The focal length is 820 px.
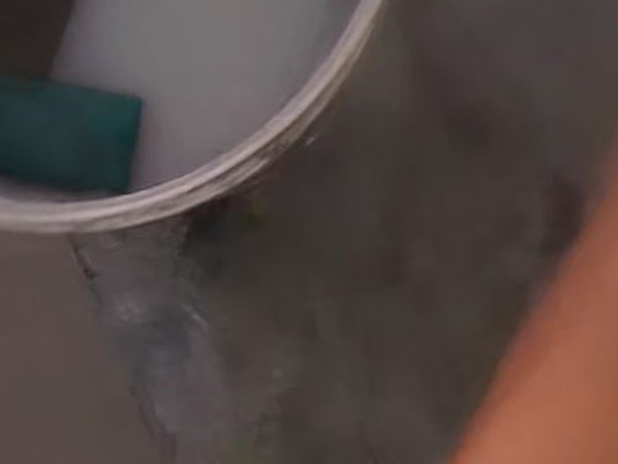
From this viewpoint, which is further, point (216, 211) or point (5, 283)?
point (5, 283)

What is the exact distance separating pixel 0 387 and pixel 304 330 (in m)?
0.57

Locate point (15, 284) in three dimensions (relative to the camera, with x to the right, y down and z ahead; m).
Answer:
(-0.382, 0.069, 1.043)

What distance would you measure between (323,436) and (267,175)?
0.671 feet

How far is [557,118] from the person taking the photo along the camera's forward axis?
3.420 feet

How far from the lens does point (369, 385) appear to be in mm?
646

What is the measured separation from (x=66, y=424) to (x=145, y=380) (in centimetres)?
53.1

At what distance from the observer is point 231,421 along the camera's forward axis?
2.018 ft

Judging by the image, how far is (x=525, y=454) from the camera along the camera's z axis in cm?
28.7

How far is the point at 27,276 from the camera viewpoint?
104.8 centimetres

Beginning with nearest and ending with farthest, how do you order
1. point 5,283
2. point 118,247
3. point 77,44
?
point 77,44, point 118,247, point 5,283

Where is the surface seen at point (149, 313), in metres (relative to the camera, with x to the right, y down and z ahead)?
(-0.120, 0.061, 0.607)

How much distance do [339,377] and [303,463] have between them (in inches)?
2.78

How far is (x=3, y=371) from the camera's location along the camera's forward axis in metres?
1.04

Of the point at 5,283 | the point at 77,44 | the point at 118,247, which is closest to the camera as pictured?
the point at 77,44

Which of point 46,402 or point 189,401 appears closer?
point 189,401

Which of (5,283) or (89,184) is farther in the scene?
(5,283)

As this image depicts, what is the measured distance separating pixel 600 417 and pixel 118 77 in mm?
292

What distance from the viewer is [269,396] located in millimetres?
620

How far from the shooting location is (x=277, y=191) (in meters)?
0.63

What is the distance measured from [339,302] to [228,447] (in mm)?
140

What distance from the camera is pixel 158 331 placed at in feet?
1.99

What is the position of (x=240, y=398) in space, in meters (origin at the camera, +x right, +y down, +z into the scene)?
(-0.052, 0.126, 0.616)
